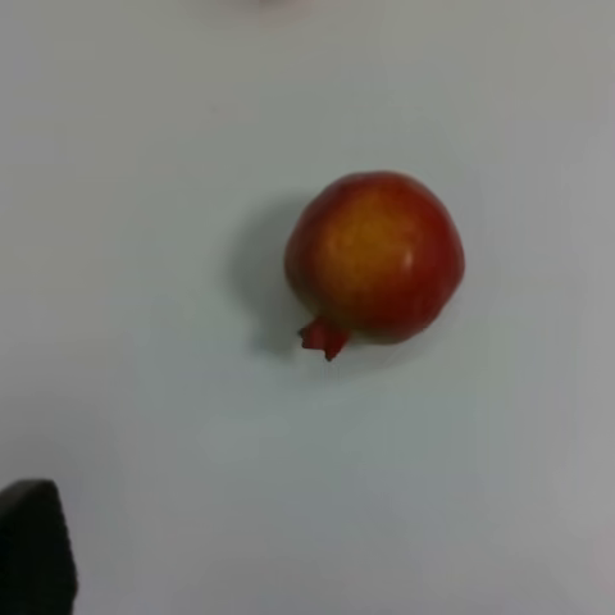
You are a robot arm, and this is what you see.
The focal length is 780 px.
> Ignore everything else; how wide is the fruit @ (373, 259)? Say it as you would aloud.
Seventy-six millimetres
